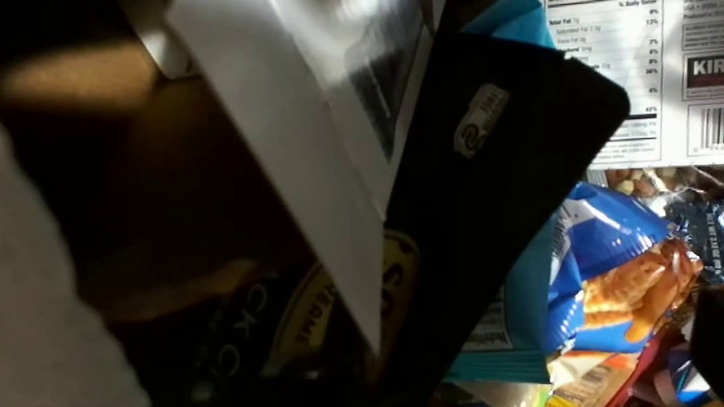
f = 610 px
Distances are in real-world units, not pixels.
the spot at 657,138 ↔ the spot at 463,368 distance:
14.6 cm
depth of the spot at 543,48:
20.5 cm
the spot at 668,190 range from camera:
36.2 cm
distance from camera to the spot at 657,138:
28.0 cm
